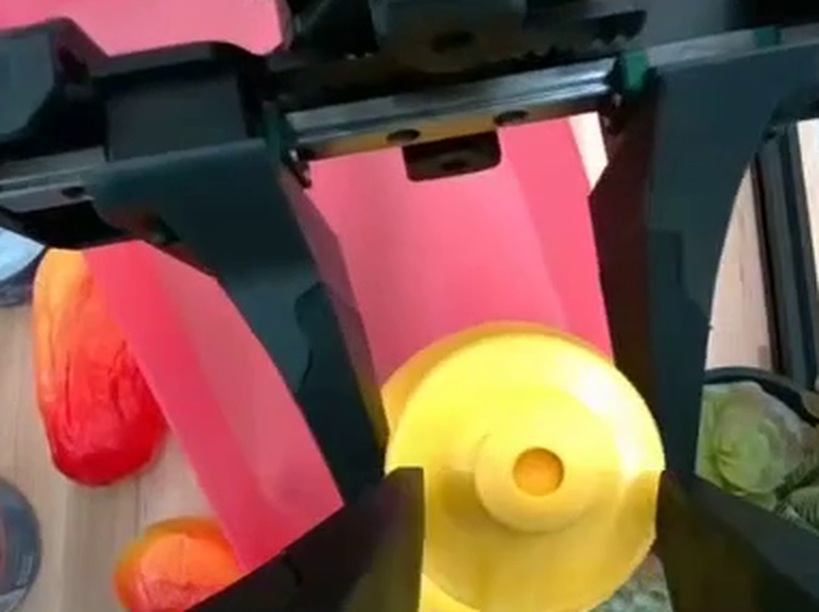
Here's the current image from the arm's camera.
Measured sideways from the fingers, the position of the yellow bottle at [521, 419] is 4 millimetres to the left.
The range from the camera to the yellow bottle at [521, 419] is 108 millimetres.
